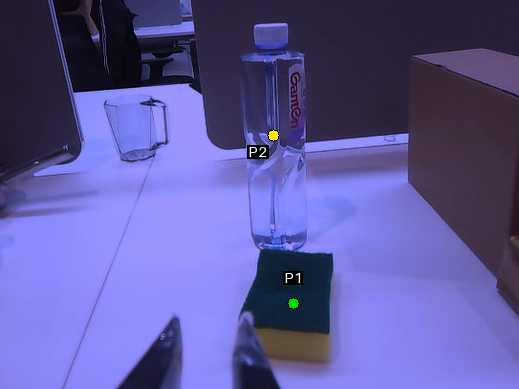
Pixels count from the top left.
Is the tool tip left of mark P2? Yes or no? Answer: Yes.
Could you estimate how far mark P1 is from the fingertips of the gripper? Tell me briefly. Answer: Around 268 millimetres, I'd say.
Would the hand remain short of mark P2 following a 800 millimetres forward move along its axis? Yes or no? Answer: No.
